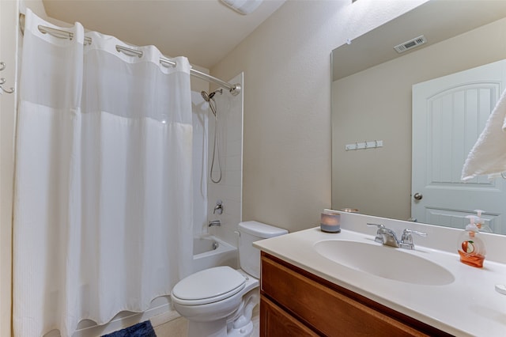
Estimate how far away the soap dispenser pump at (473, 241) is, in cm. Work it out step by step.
Opposite edges: (472, 215), (472, 266)
True span ≈ 17.7 cm
Apparent span = 266 - 215 = 51 px
Focal length ≈ 200 px
Distance = focal length · true span / apparent span = 200 · 17.7 / 51 = 69.4 cm
